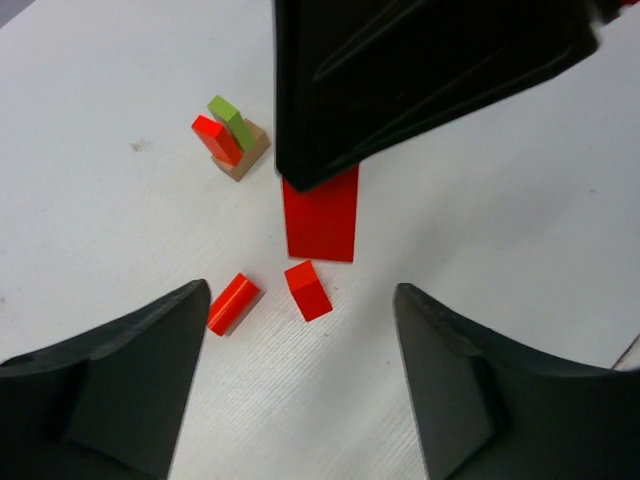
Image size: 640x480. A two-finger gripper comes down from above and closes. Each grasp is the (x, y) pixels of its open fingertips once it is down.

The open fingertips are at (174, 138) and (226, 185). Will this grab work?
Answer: No

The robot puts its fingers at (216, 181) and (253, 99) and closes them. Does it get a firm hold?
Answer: Yes

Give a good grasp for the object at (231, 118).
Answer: [[185, 146], [270, 133]]

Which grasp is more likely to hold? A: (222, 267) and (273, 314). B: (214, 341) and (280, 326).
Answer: A

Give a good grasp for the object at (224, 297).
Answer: [[216, 289], [253, 322]]

